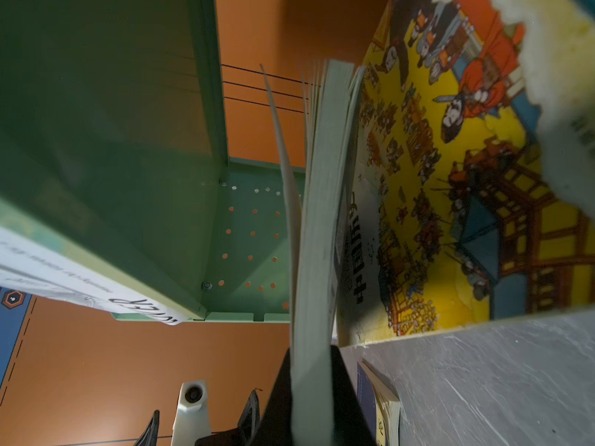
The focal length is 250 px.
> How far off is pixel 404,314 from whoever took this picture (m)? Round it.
0.14 m
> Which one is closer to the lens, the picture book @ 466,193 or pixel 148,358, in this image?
the picture book @ 466,193
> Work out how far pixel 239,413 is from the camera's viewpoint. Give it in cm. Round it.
67 cm
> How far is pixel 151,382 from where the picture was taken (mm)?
656 mm
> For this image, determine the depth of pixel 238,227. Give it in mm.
332 mm
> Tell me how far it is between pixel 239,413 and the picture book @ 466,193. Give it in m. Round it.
0.77 m
